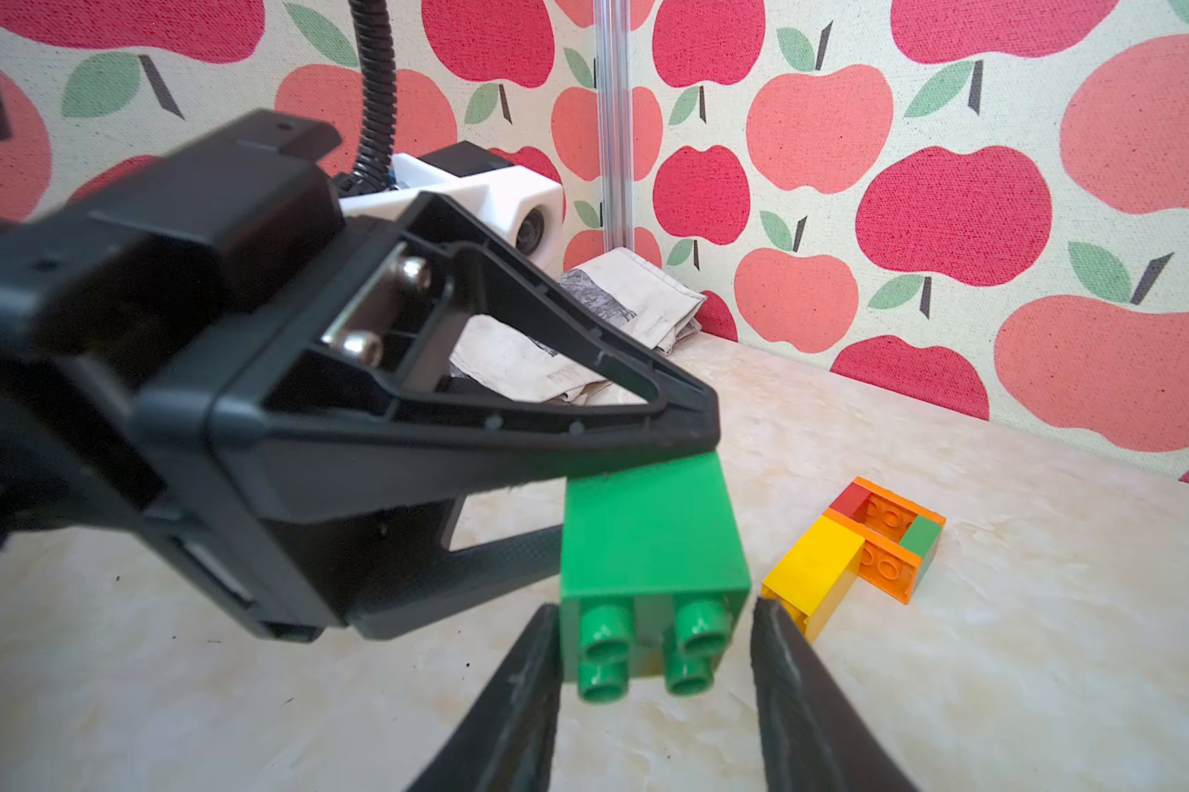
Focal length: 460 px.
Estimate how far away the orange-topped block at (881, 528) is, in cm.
33.3
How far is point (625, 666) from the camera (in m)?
0.090
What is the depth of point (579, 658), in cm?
8.7
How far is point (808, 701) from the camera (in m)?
0.070
